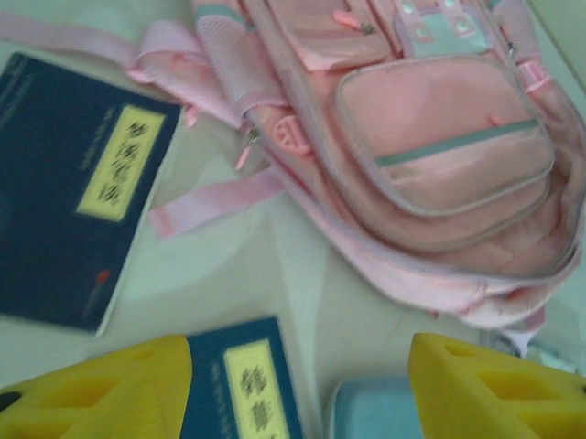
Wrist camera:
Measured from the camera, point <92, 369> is 2.9 inches away.
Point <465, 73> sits 14.0 inches from the camera.
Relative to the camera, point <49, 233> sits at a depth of 9.4 inches.
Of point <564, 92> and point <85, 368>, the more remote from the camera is point <564, 92>.
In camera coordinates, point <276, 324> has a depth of 10.2 inches.
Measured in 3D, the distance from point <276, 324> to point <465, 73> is 12.0 inches.
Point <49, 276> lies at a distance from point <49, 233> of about 1.1 inches.
